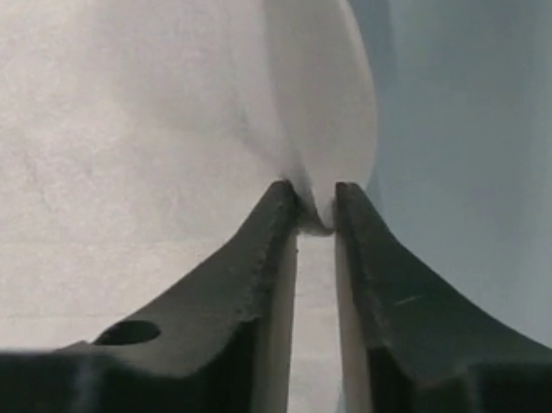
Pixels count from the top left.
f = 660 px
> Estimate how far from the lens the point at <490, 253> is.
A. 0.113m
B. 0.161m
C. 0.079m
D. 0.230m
B
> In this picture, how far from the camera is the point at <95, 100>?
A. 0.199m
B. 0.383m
A
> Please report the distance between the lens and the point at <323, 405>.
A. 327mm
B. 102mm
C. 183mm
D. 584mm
C
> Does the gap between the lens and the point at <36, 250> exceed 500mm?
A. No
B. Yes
A
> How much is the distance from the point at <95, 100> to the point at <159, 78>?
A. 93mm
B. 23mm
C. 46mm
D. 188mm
B
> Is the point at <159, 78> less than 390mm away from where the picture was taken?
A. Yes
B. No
A
